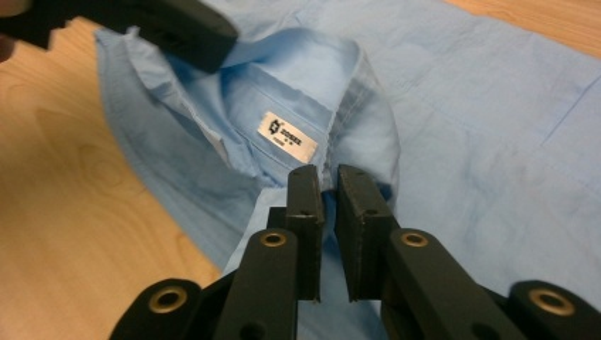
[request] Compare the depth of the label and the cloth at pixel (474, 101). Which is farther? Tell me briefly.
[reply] My answer is the cloth.
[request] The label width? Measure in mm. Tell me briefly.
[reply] Maybe 12 millimeters.
